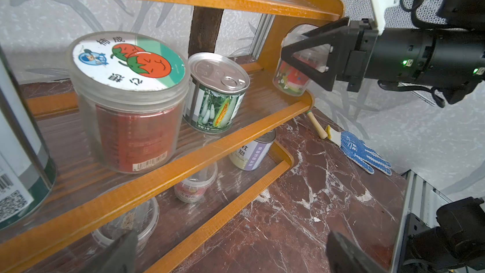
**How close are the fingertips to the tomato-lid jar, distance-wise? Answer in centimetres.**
10 centimetres.

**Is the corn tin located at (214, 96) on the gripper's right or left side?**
Left!

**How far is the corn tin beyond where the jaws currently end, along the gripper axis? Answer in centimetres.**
14 centimetres ahead.

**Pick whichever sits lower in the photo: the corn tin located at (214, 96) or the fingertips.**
The fingertips are lower in the photo.

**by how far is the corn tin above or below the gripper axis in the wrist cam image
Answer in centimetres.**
About 3 centimetres up.

